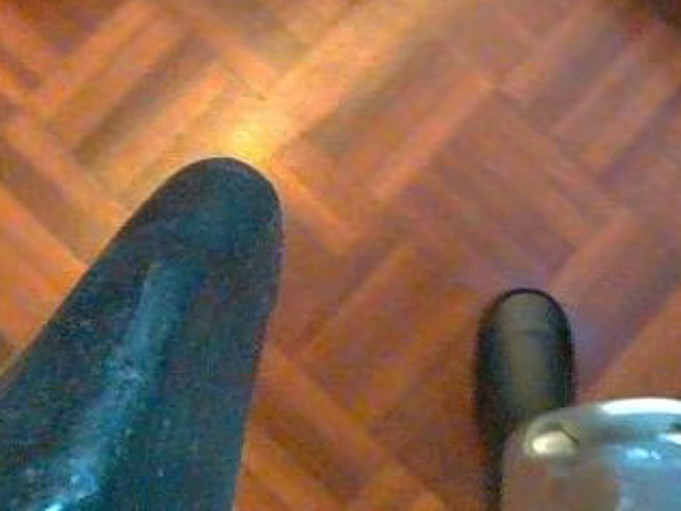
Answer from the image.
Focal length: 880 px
**Question:** is the surface at [160, 335] nearer to camera compared to the surface at [223, 35]
(Y/N)
**Answer:** Y.

**Question:** the camera and the surface at [589, 298] less than 1.1 meters apart? (Y/N)
**Answer:** Y.

**Question:** How far is the surface at [475, 212] from me, looking through this camera?
**Answer:** 0.647 meters.

**Question:** How far off is the surface at [595, 93] from whoever took this picture?
**Answer:** 0.637 meters.

**Question:** What's the camera depth reading for the surface at [272, 76]?
**Answer:** 0.666 meters.

